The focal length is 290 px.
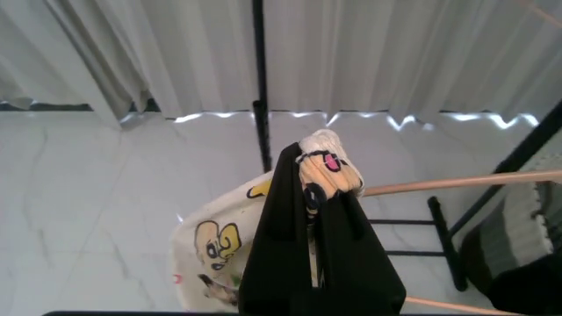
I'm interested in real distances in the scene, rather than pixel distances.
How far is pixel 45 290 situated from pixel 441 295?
1566mm

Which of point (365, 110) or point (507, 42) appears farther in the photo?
point (365, 110)

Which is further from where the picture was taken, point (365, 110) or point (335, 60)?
point (365, 110)

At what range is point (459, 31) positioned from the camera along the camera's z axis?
124.5 cm

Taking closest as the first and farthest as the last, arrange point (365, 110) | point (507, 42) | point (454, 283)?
point (454, 283) < point (507, 42) < point (365, 110)

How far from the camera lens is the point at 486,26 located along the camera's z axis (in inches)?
48.24

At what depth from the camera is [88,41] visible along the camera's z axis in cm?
135.1

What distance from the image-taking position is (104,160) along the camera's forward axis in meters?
1.543

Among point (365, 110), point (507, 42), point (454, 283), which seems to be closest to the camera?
point (454, 283)

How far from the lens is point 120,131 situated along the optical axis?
5.476 feet

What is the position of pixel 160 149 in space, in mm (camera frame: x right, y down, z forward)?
(-657, -53, 1581)

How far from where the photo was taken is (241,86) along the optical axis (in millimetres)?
1582

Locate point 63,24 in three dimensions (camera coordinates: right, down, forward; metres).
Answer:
(-0.944, -0.593, 1.241)

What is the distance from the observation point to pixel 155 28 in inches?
51.37

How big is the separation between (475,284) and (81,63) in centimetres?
195.7

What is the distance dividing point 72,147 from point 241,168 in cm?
98.3

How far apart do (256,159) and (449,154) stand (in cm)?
102.8

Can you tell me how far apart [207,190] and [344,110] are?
2.991 ft

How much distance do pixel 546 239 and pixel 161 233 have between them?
52.96 inches

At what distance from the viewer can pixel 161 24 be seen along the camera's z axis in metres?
1.297

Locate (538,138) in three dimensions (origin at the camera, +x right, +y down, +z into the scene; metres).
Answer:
(0.671, -0.055, 0.734)

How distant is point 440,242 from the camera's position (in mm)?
1216

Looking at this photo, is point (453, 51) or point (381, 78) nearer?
point (453, 51)
